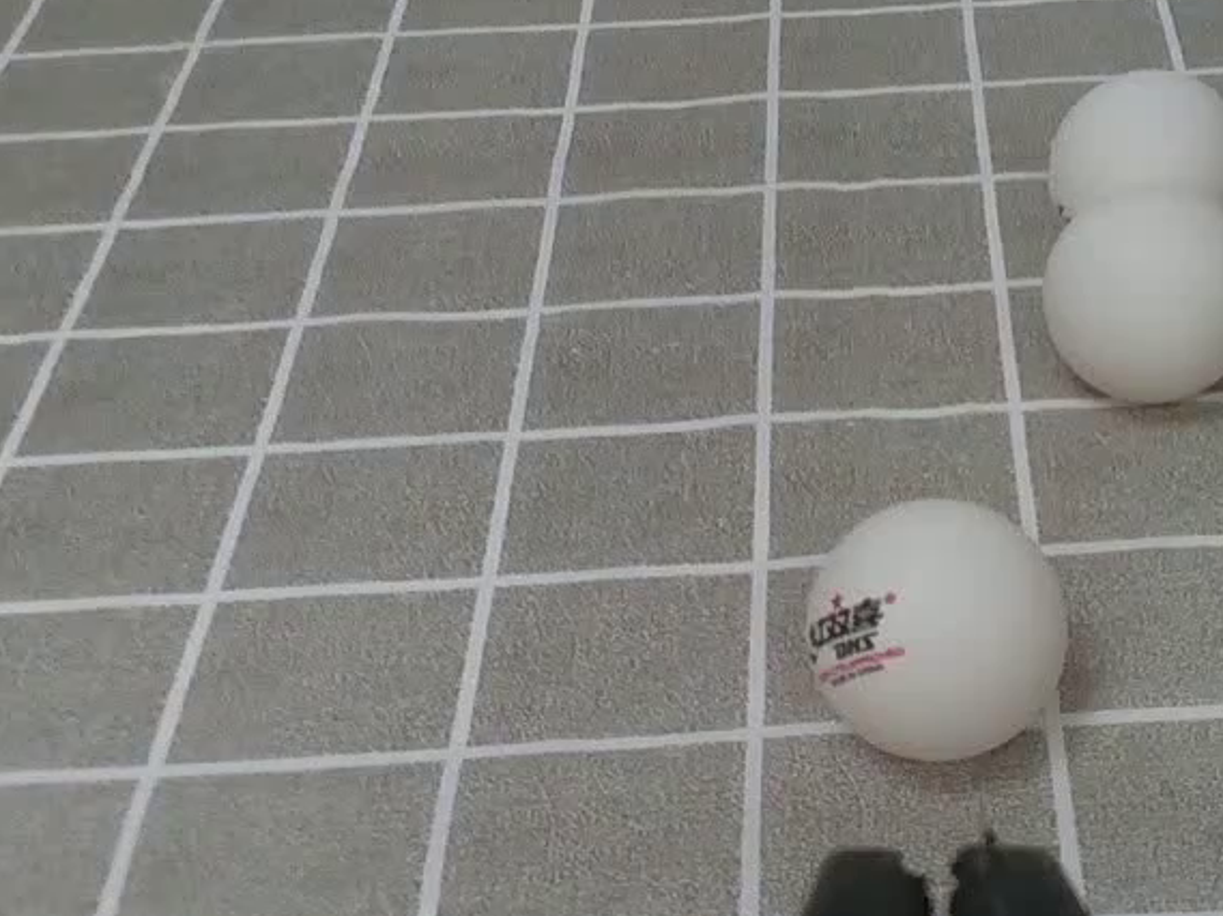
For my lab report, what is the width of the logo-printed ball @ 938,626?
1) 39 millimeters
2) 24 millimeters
1)

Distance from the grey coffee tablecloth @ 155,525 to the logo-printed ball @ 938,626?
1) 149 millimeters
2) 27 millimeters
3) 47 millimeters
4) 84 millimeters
1)

